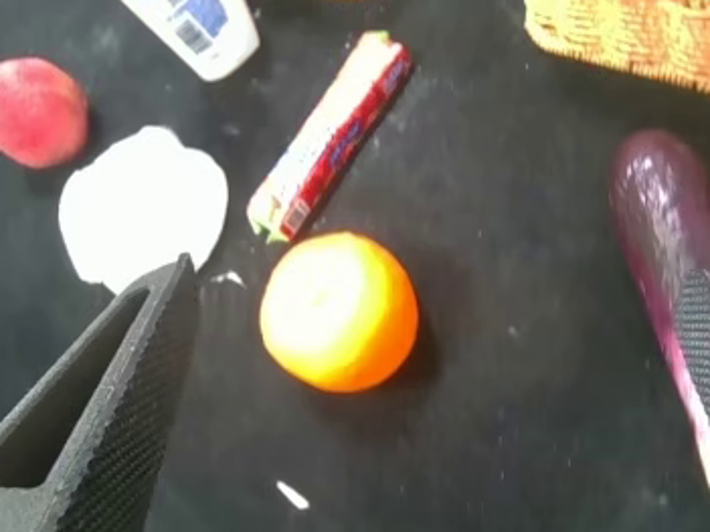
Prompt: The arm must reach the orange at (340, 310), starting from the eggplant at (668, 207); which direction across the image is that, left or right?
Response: left

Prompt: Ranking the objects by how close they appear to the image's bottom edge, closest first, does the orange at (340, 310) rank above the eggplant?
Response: yes

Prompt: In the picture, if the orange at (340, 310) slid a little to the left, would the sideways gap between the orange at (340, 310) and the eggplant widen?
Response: yes

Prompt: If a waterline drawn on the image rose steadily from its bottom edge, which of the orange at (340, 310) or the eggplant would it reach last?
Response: the eggplant

